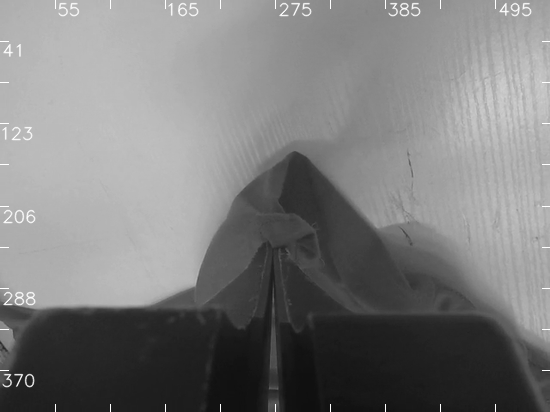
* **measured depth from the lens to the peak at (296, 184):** 191 mm
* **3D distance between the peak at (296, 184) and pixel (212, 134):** 62 mm
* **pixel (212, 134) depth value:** 206 mm
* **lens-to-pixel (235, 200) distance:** 214 mm
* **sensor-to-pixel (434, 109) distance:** 156 mm
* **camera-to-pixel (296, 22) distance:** 162 mm
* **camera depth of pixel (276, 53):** 171 mm
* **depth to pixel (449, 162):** 163 mm
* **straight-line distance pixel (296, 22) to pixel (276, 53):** 17 mm
